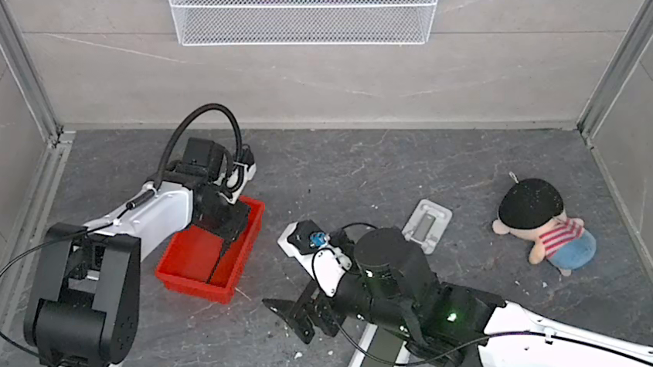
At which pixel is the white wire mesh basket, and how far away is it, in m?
(212, 2), 0.959 m
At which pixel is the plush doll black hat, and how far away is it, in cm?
(530, 201), 100.0 cm
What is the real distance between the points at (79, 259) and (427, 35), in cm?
67.0
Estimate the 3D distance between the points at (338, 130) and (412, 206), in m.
0.253
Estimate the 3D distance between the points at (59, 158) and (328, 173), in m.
0.578
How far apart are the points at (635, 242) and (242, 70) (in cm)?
85.8
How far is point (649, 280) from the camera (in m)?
1.053
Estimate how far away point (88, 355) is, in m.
0.540
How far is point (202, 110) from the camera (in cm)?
82.2
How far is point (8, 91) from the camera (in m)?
1.114
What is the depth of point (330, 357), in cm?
90.5
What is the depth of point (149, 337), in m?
0.932
